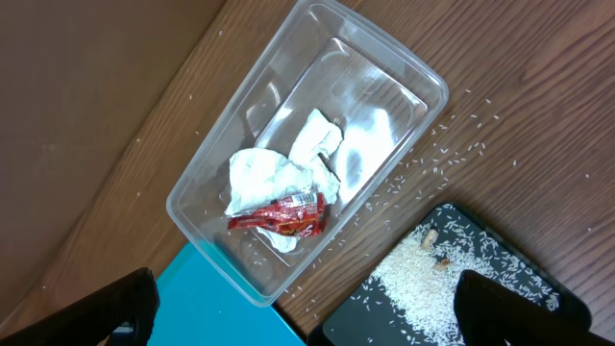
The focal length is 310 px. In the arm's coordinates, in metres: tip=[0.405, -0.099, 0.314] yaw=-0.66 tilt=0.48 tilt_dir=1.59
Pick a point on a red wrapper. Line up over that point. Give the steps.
Red wrapper: pixel (291, 216)
Spot straight below the gripper: (383, 184)
Error right in the image ≈ -0.116 m
Error up in the image ≈ -0.045 m
Image right, in the arm's axes = (cos(yaw), sin(yaw)) = (cos(-0.66), sin(-0.66)) = (0.790, -0.613)
Image up, in the arm's axes = (-sin(yaw), cos(yaw)) = (0.613, 0.790)
Move = error right × image right + error up × image up = -0.116 × (0.790, -0.613) + (-0.045) × (0.613, 0.790) = (-0.119, 0.036) m
Goal = tip + move = (0.405, -0.099) + (-0.119, 0.036) = (0.286, -0.063) m
Length of the move = √((-0.119)² + 0.036²) = 0.124 m
Lined up before moving (within 0.02 m)? 0.124 ≥ 0.02, so no
